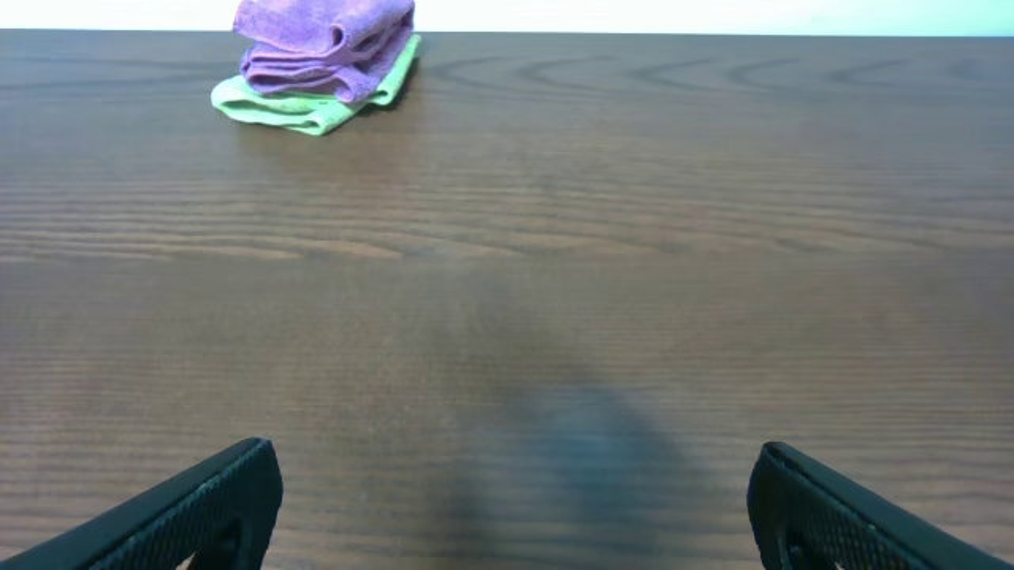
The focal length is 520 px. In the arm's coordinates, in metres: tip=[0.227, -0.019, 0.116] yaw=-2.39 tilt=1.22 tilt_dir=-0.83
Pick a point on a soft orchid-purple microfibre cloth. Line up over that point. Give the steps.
Soft orchid-purple microfibre cloth: pixel (325, 29)
Going straight down, the gripper lands: below the image
Gap right in the image: about -0.138 m
Gap up in the image: about 0.363 m
Image right, in the arm's axes = (cos(yaw), sin(yaw)) = (cos(-2.39), sin(-2.39)) = (-0.731, -0.683)
Image up, in the arm's axes = (-sin(yaw), cos(yaw)) = (0.683, -0.731)
Move = gap right * image right + gap up * image up = -0.138 * (-0.731, -0.683) + 0.363 * (0.683, -0.731) = (0.349, -0.171) m
Target = tip + move = (0.227, -0.019) + (0.349, -0.171) = (0.576, -0.190) m
Length of the move = sqrt(0.349^2 + (-0.171)^2) = 0.389 m
Lined up already (within 0.02 m)? 0.389 >= 0.02, so no
